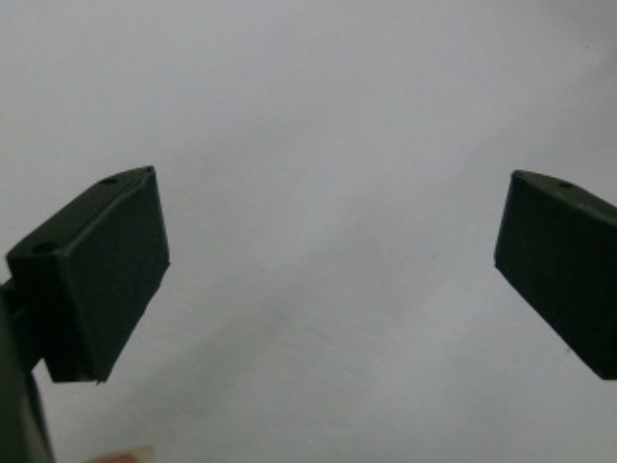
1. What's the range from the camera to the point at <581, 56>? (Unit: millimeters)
239 mm
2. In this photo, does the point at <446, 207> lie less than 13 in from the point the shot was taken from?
Yes
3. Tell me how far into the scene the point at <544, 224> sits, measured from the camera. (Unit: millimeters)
86 mm
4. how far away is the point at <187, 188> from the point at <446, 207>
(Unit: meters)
0.110 m
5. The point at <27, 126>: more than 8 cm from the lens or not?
Yes
